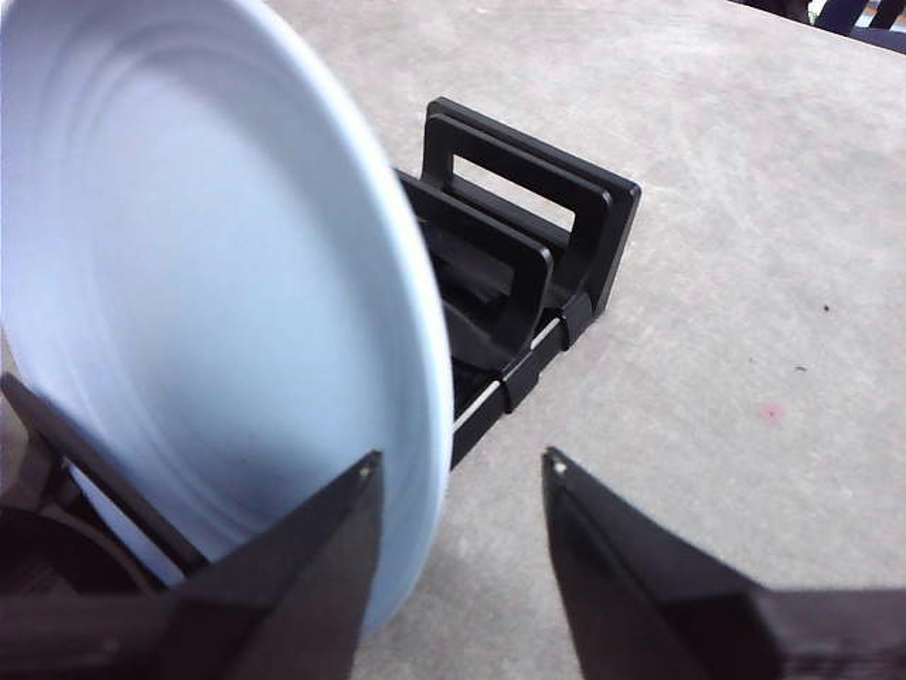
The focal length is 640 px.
sideways and up-down gripper shift to the blue plate at <214, 284> - left 68 mm, up 25 mm
the rack at <538, 271> lateral offset from jaws - right 31 mm
